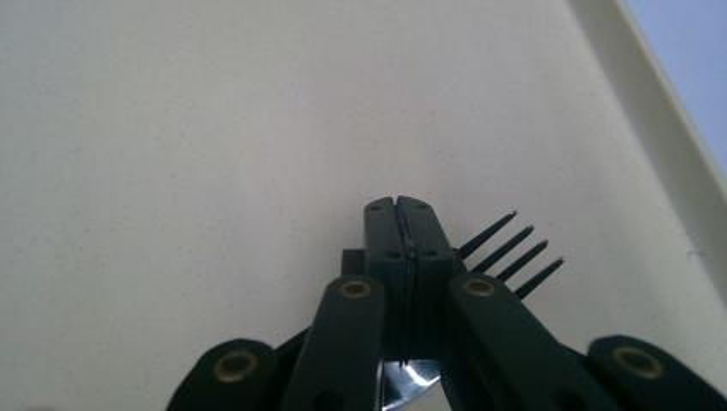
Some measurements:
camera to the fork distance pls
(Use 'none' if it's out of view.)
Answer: 10.5 cm
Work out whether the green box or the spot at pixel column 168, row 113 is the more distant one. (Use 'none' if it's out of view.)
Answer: none
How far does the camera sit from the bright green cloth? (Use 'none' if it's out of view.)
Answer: none
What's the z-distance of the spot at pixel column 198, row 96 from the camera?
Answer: 13.5 cm
